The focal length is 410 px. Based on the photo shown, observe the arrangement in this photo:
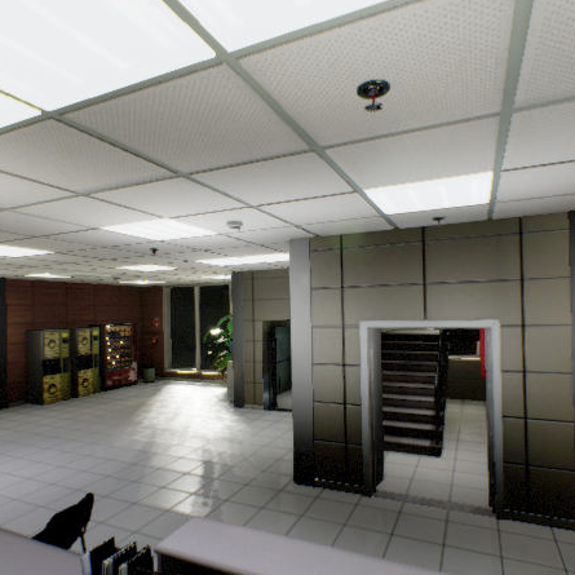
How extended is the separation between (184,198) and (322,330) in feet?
8.72

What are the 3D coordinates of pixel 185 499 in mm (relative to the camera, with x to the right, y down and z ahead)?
(-1274, 2648, 5013)

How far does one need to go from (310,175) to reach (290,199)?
66 centimetres

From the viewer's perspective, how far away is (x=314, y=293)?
548 centimetres

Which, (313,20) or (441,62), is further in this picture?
(441,62)

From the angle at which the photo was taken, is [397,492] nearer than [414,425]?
Yes

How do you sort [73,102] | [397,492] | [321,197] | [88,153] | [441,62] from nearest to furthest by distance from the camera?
1. [441,62]
2. [73,102]
3. [88,153]
4. [321,197]
5. [397,492]

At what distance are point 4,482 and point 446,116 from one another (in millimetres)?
6905

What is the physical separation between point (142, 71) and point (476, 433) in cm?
792

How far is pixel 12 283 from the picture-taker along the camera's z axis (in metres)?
10.6

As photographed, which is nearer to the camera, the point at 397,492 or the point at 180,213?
the point at 180,213

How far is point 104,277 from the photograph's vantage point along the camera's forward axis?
1073 cm

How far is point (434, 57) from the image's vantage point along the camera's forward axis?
1.65 m

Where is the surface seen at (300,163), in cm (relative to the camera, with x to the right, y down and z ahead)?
(8, -81, 276)

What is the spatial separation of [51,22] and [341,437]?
498 centimetres

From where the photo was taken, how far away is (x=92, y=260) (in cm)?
737

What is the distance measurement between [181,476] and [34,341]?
718 centimetres

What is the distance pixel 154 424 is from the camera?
849 centimetres

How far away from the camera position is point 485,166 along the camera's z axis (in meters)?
2.90

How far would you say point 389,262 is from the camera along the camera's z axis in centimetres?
510

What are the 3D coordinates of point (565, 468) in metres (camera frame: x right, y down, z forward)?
(2.89, 1.89, 4.25)

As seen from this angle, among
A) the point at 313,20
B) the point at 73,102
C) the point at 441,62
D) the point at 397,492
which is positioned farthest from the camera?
the point at 397,492

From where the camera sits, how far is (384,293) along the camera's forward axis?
5.10 metres
